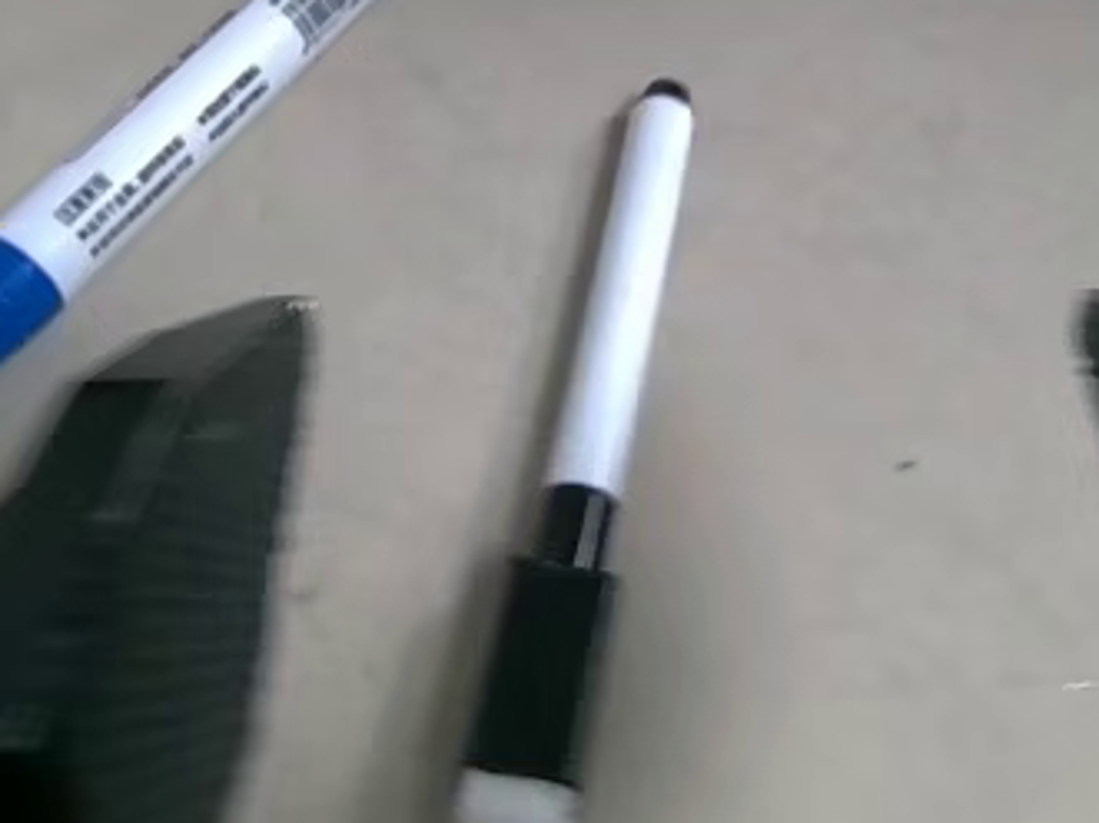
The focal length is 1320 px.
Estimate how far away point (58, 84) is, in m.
0.189
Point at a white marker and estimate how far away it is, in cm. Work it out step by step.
Pixel: (11, 280)
Endpoints: (96, 137), (163, 206)
Size in pixels = √((163 - 96)² + (206 - 137)²) = 96 px
Real size ≈ 1.2 cm
Distance = focal length × real size / size in pixels = 1320 × 1.2 / 96 = 16.5 cm
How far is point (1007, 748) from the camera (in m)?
0.144
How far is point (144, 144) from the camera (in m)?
0.170
